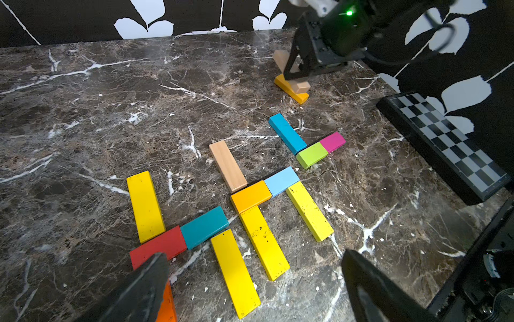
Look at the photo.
> Along the line the hand is pointing, how far ahead of the fingertips does the blue-green-pink group at (311, 154) lie?
9.7 inches.
> The blue-green-pink group at (311, 154) is on the left or the right of the end effector?
Right.
